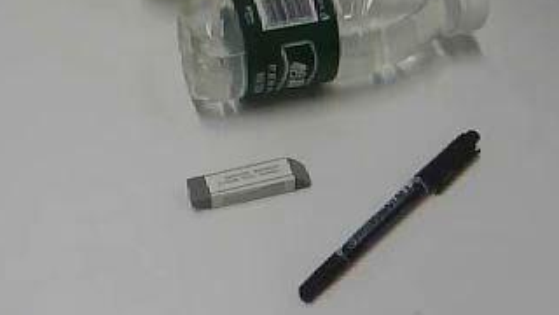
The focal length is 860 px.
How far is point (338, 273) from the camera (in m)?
0.413
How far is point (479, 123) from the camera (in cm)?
47.8
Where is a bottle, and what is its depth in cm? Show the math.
Location: (350, 28)
Endpoints: (182, 52), (486, 12)
Apparent span = √((486 − 182)² + (52 − 12)²) = 307 px
Physical span ≈ 17.4 cm
Depth = focal length × physical span ÷ apparent span = 860 × 17.4 ÷ 307 = 48.7 cm
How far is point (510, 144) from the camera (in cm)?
46.6
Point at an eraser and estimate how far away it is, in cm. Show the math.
Location: (271, 177)
Endpoints: (188, 196), (306, 170)
Apparent span = √((306 − 188)² + (196 − 170)²) = 121 px
Physical span ≈ 6.5 cm
Depth = focal length × physical span ÷ apparent span = 860 × 6.5 ÷ 121 = 46.2 cm
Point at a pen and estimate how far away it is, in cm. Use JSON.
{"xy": [435, 177], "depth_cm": 44.2}
